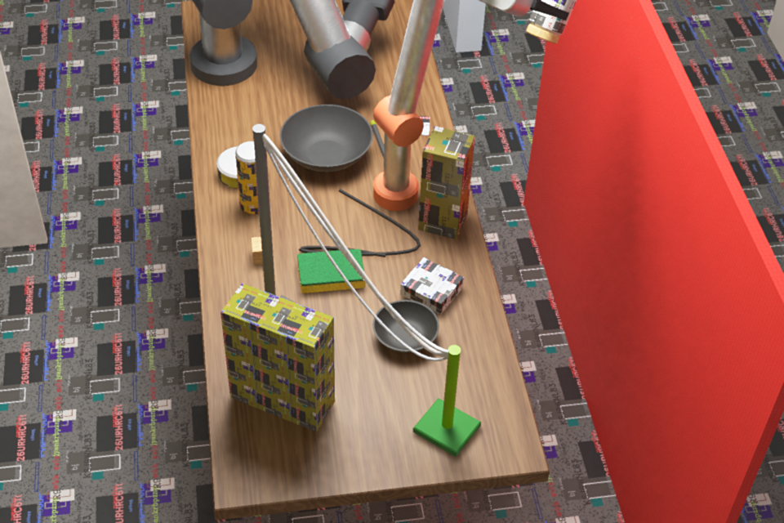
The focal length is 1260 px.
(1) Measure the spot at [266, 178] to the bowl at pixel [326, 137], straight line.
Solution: 0.6 m
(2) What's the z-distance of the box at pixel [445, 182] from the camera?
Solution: 2.2 m
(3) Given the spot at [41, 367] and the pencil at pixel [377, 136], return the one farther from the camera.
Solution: the spot at [41, 367]
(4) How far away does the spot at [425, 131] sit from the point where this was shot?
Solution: 2.4 m
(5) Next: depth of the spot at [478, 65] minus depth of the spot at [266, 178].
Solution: 1.9 m
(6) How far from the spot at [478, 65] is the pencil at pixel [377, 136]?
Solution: 1.4 m
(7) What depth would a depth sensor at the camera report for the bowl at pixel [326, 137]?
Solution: 2.4 m
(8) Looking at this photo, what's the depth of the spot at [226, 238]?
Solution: 2.2 m
